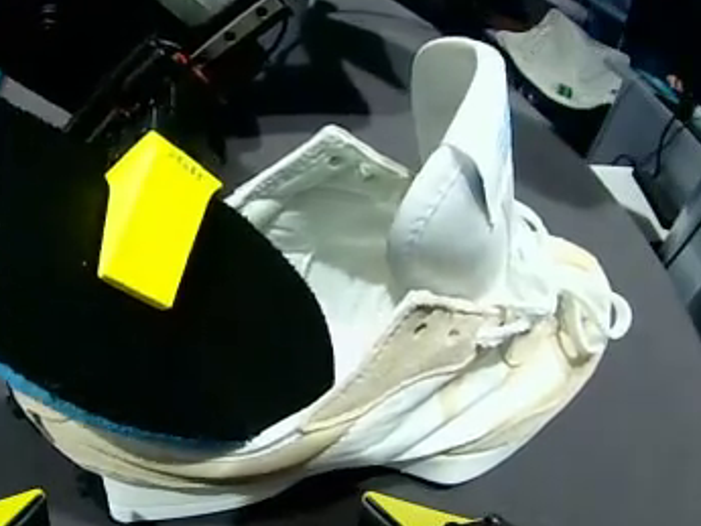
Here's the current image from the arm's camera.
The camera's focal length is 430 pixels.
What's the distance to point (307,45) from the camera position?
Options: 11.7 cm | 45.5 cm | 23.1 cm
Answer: 45.5 cm
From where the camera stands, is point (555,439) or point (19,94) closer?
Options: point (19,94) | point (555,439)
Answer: point (555,439)
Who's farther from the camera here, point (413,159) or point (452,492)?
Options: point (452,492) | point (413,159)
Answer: point (413,159)
